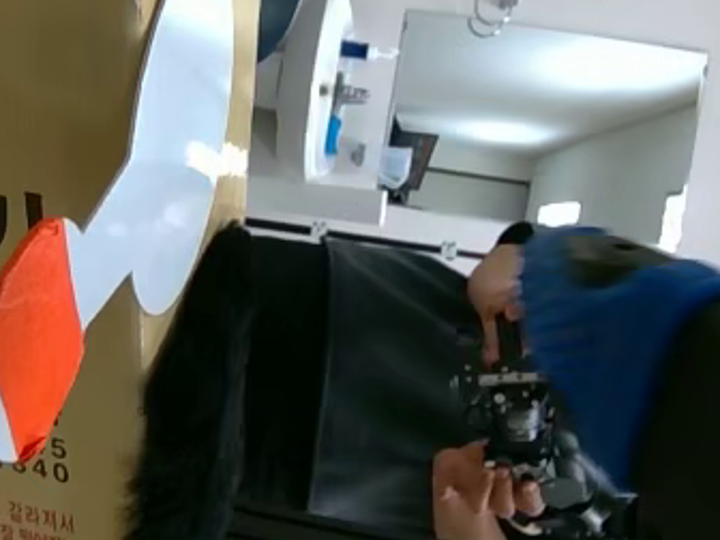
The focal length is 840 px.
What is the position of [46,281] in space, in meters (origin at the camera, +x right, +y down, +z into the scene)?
(-0.038, 0.001, 0.098)

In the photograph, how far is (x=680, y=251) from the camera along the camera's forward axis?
2.639 m

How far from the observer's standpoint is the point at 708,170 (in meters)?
2.630

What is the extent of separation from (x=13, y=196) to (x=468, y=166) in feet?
9.734

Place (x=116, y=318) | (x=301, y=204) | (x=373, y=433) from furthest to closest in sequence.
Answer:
(x=301, y=204) > (x=373, y=433) > (x=116, y=318)

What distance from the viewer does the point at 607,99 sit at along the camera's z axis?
2870 millimetres

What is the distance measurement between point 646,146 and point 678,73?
0.260m

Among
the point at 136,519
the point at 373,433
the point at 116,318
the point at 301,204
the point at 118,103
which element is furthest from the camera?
the point at 301,204

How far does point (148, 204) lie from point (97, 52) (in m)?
0.028

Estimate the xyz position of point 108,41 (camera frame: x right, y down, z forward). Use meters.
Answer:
(-0.037, -0.034, 0.120)

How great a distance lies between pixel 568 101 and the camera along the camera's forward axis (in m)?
2.923

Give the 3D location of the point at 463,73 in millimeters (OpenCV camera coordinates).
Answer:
(348, -671, 2887)

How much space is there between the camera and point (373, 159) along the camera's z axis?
2.614m

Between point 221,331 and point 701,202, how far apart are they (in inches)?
105.29

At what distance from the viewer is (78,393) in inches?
6.45

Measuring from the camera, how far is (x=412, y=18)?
2694 mm

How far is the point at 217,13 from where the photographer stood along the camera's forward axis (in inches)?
6.05

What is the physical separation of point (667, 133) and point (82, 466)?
9.249ft

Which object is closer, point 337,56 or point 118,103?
point 118,103

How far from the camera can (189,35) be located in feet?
0.459

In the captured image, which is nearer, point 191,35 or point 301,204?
point 191,35

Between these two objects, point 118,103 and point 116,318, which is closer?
point 118,103

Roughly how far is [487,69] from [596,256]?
9.379 feet
